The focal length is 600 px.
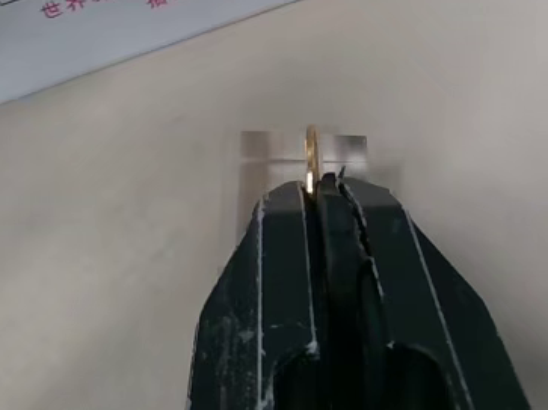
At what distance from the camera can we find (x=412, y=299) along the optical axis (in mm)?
68

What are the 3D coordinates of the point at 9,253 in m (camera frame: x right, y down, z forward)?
(-0.059, 0.011, 0.132)

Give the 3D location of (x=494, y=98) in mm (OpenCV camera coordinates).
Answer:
(51, -25, 138)

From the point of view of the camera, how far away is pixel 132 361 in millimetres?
119

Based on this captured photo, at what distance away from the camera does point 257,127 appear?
0.139 meters

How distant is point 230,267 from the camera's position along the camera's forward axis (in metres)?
0.074

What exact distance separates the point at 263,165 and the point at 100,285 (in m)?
0.044

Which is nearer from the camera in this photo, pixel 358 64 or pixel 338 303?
pixel 338 303

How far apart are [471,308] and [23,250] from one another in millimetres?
101

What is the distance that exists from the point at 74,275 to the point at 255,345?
7.6 cm

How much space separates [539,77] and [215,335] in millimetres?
110

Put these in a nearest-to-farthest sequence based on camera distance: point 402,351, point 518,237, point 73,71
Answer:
point 402,351
point 518,237
point 73,71

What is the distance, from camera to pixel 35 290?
12.7 centimetres

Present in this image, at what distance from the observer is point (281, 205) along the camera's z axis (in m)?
0.084

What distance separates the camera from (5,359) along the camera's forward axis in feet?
0.399

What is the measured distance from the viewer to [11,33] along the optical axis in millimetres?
134

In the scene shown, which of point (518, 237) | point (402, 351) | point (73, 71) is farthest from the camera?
point (73, 71)

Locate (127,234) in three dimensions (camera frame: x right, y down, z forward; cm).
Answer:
(-3.2, 0.6, 13.0)

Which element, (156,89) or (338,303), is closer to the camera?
(338,303)

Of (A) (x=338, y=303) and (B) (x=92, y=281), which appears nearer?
(A) (x=338, y=303)

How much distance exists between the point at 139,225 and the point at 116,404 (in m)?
0.037

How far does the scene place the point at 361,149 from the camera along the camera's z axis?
5.24 inches

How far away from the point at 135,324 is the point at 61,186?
0.039 m
